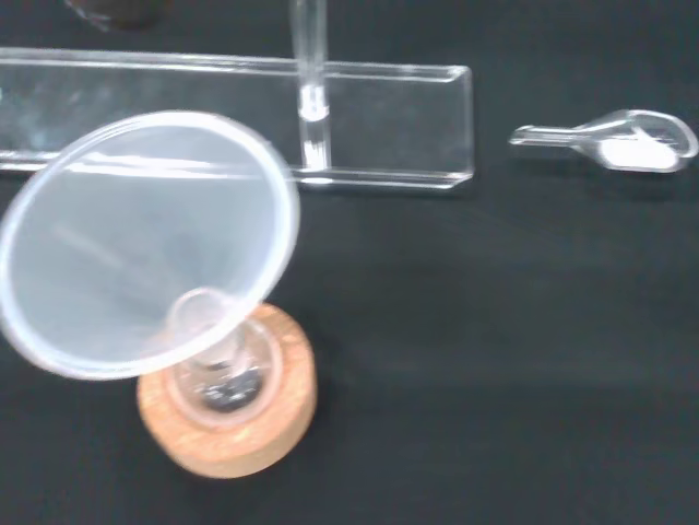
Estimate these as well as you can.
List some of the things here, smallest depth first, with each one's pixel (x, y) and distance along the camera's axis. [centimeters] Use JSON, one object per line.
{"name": "round wooden stand", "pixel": [251, 446], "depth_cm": 30.0}
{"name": "dark round object", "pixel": [238, 392], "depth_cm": 30.8}
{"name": "clear plastic scoop", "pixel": [620, 140], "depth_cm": 40.5}
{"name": "clear acrylic stand", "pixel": [336, 124], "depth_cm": 42.8}

